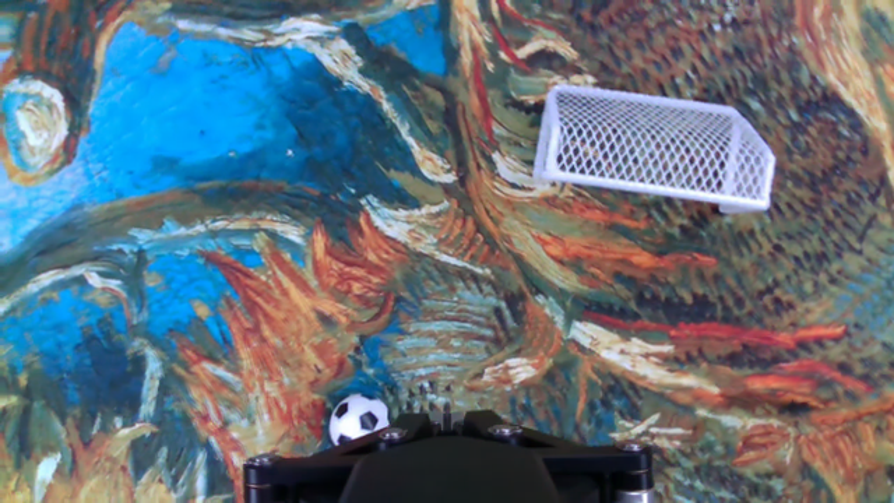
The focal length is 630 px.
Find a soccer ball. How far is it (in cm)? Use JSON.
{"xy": [358, 418], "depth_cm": 35.9}
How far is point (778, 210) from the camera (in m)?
0.37
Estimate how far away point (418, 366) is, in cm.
38.9
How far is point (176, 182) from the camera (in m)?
0.39
